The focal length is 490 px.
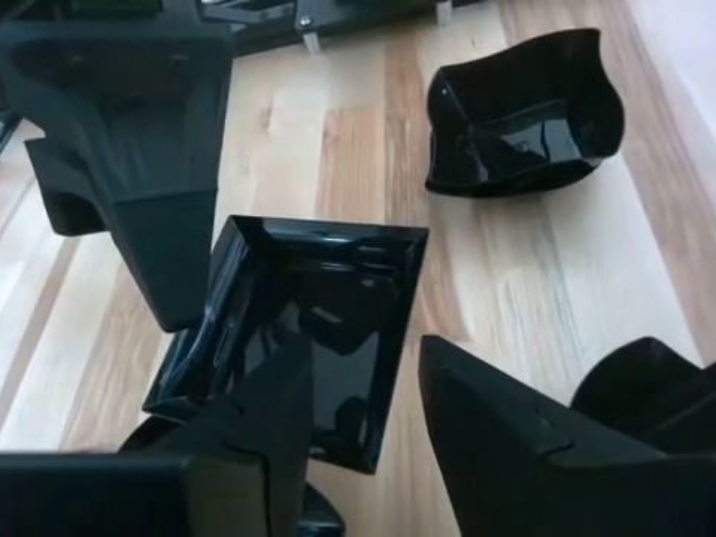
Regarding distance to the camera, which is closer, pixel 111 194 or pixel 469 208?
pixel 111 194

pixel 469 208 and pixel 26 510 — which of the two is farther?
pixel 469 208

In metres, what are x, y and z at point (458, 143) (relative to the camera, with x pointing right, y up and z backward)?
(0.053, 0.066, -0.263)

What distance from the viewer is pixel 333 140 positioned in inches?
13.21

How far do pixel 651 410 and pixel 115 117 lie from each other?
0.191 meters

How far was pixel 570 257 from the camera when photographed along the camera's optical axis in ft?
0.815

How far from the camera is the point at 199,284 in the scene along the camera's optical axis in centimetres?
14.6

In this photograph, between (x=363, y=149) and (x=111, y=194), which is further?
(x=363, y=149)

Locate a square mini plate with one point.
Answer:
(321, 312)

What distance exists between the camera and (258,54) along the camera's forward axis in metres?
0.418

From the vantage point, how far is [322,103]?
0.360 meters

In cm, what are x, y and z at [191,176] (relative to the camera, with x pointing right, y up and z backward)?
(-5.1, 2.8, -14.5)

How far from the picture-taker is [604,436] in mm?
65

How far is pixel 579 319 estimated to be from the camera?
230 millimetres

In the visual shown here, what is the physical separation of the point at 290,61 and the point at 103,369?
28.0cm

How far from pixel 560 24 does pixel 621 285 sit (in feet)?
0.700

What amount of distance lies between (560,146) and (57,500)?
0.834 feet

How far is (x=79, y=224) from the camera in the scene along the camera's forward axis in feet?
0.669
